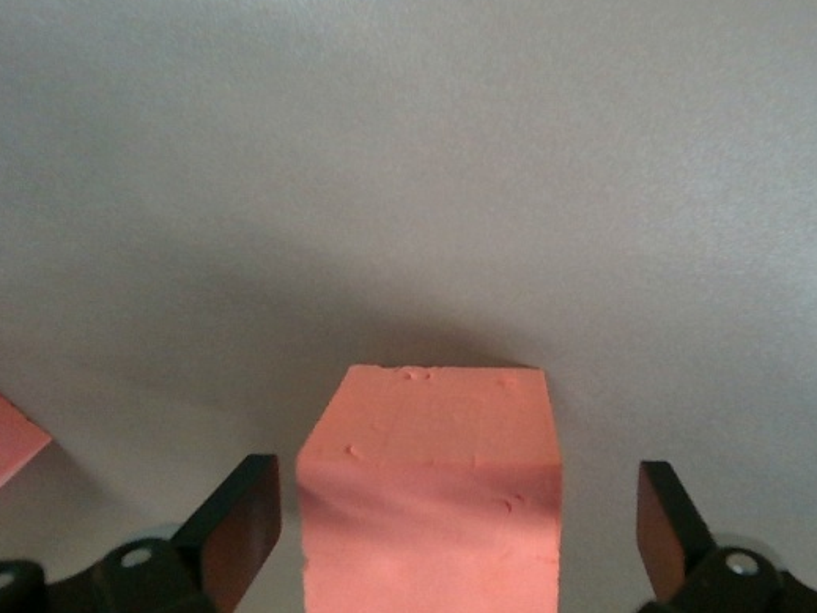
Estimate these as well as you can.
**Question:** How far do the fingertips need to slide left or right to match up with the orange cube at x=430, y=498? In cm, please.
**Answer:** left 0.5

**Question:** What depth does the camera see the orange cube at x=430, y=498 at? In cm, please. Just the number.
**Answer:** 14.0

